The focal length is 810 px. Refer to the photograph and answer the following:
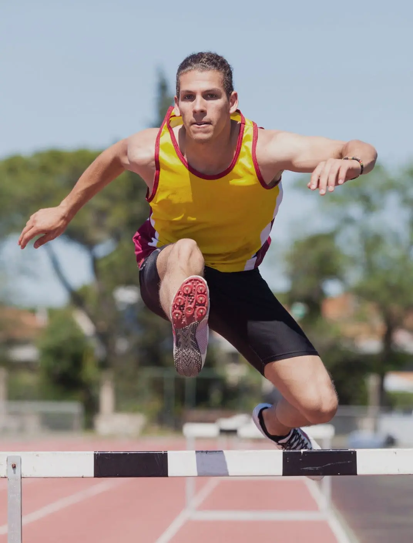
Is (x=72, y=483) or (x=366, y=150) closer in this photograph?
(x=366, y=150)

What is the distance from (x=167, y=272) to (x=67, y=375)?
34.3m

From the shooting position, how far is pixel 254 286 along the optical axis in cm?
425

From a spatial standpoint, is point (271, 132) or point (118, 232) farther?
point (118, 232)

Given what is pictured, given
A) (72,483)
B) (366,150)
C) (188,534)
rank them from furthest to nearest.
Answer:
(72,483) → (188,534) → (366,150)

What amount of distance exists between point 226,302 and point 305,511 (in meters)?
5.13

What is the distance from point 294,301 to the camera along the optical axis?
3978 centimetres

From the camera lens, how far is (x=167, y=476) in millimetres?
3225

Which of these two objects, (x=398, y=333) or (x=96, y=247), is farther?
(x=398, y=333)

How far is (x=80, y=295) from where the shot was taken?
38000 millimetres

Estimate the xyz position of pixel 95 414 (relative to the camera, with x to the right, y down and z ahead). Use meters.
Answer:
(-5.00, 6.41, 36.22)

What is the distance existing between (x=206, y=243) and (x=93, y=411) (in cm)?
3338

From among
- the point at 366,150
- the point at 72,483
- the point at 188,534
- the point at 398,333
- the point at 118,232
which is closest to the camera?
the point at 366,150

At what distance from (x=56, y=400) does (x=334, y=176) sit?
3440 centimetres

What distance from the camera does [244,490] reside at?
452 inches

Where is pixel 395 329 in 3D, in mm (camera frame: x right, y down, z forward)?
(9210, 2822, 39344)

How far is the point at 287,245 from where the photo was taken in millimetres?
40688

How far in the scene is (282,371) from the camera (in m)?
4.09

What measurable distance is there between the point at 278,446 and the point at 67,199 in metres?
1.87

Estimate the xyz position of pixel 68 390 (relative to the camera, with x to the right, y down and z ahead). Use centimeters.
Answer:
(-637, 549, 3716)

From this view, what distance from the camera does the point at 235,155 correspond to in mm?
3902

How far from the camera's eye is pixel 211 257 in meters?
4.18

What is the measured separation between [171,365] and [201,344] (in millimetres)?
31371
